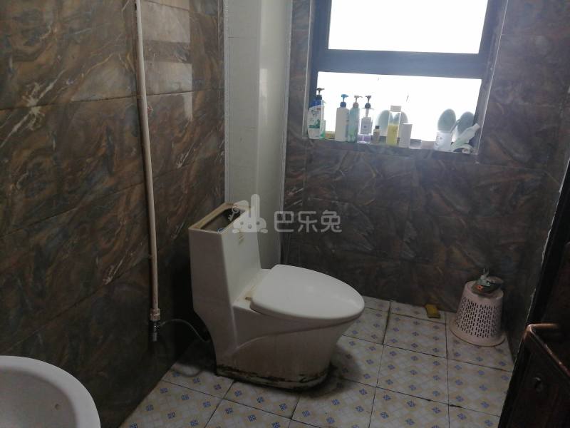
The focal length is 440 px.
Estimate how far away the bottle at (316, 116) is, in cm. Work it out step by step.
Edges: (317, 88), (317, 139)
Actual span ≈ 28.1 cm
Apparent span = 139 - 88 = 51 px
Distance = focal length · actual span / apparent span = 440 · 28.1 / 51 = 242.4 cm
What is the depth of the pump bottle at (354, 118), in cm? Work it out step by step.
Edges: (355, 95), (351, 142)
Actual span ≈ 25.1 cm
Apparent span = √((355 - 351)² + (142 - 95)²) = 47 px
Distance = focal length · actual span / apparent span = 440 · 25.1 / 47 = 235.0 cm
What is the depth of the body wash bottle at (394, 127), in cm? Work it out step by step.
Edges: (396, 105), (390, 145)
Actual span ≈ 21.1 cm
Apparent span = √((396 - 390)² + (145 - 105)²) = 40 px
Distance = focal length · actual span / apparent span = 440 · 21.1 / 40 = 232.1 cm
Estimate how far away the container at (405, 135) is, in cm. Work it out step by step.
Edges: (406, 122), (403, 147)
Actual span ≈ 13.3 cm
Apparent span = √((406 - 403)² + (147 - 122)²) = 25 px
Distance = focal length · actual span / apparent span = 440 · 13.3 / 25 = 234.1 cm
